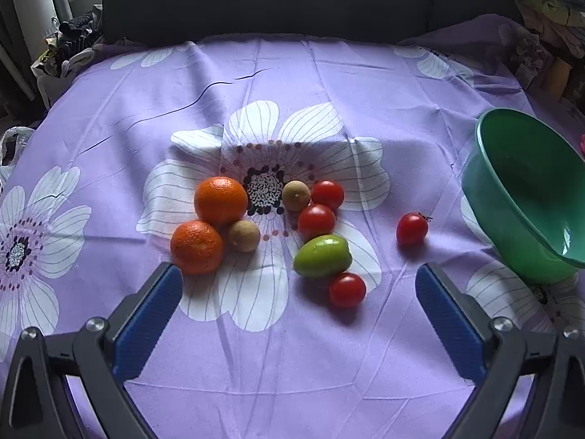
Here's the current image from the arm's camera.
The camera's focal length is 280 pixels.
Physically, the green fruit at (323, 256) is about 4.3 centimetres in length.
The span of the green fruit at (323, 256) from edge to edge is 3.0 centimetres.
The yellow-green round fruit at (244, 236) has a width of 2.5 centimetres.
Of the green fruit at (323, 256) and the green bowl, the shallower in depth is the green fruit.
